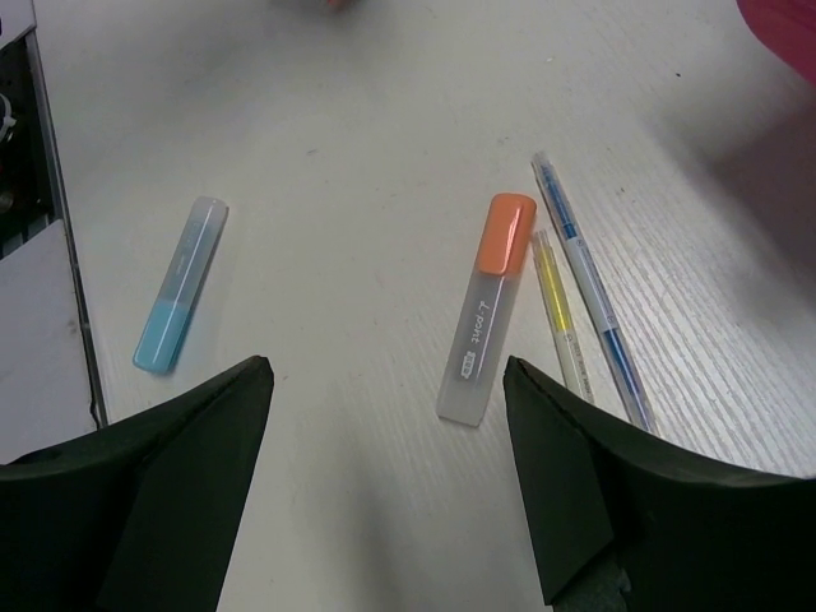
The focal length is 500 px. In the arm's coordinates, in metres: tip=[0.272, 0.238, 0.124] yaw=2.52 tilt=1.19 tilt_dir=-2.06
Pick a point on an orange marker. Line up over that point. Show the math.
Orange marker: at (474, 357)
Where the gripper would land: (462, 402)
Gap right in the image ≈ 0.007 m
Gap up in the image ≈ 0.021 m
Image right, in the arm's axes = (cos(yaw), sin(yaw)) = (cos(2.52), sin(2.52)) = (-0.813, 0.582)
Image up, in the arm's axes = (-sin(yaw), cos(yaw)) = (-0.582, -0.813)
Move = gap right * image right + gap up * image up = 0.007 * (-0.813, 0.582) + 0.021 * (-0.582, -0.813) = (-0.018, -0.013) m
New position = tip + move = (0.272, 0.238) + (-0.018, -0.013) = (0.254, 0.225) m
Length of the move = sqrt((-0.018)^2 + (-0.013)^2) = 0.022 m
Lined up before the move (within 0.02 m)? 0.022 >= 0.02, so no
